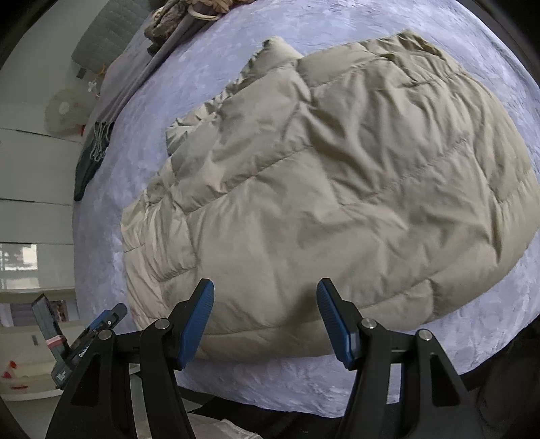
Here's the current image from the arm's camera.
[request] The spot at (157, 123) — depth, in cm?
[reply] Somewhere near 39.3 centimeters.
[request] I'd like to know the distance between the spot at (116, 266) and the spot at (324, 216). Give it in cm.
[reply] About 54.1 centimeters, straight-line.
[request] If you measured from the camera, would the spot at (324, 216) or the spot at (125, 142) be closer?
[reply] Pretty sure it's the spot at (324, 216).
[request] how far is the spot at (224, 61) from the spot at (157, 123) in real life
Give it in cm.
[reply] About 20.8 centimeters, straight-line.
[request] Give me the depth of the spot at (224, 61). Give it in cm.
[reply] That's 30.7 centimeters.
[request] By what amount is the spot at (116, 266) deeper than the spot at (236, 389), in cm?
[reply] By about 23.0 centimeters.
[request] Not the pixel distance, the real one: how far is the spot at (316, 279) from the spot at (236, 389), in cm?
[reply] That's roughly 20.9 centimeters.
